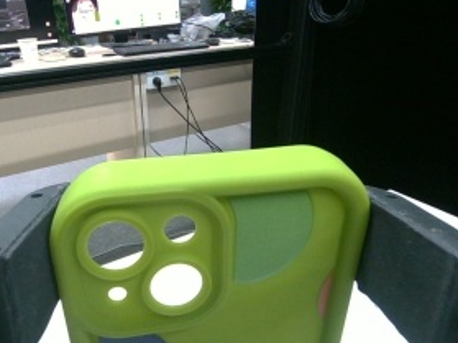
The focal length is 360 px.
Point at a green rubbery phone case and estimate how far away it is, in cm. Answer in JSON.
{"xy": [271, 202], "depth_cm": 8.5}
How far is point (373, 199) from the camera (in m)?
0.089
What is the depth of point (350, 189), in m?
0.084
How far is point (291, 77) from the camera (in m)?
1.346
